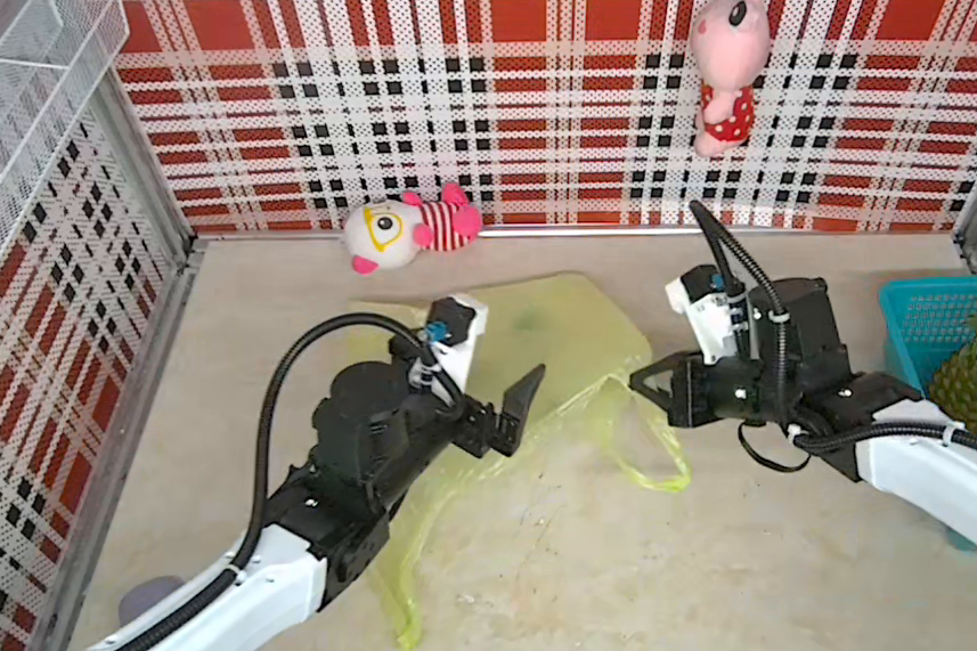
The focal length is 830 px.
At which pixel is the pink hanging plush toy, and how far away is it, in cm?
(727, 35), 91.8 cm
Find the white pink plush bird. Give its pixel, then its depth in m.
(380, 235), 1.141 m
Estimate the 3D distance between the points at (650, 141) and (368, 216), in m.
0.41
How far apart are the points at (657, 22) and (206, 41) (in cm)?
55.5
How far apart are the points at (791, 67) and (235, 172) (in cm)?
77.7
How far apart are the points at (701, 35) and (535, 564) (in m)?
0.62
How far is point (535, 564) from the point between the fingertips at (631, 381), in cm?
23.5
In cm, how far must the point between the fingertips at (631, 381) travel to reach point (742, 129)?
36.6
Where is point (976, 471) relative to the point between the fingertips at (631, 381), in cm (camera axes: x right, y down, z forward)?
19.3, 3.5, -31.1
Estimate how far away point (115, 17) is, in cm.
91.0
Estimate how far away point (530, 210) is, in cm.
127.3
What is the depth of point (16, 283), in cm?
90.5
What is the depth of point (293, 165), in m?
1.19
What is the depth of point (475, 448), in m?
0.73
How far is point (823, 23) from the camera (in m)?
1.02
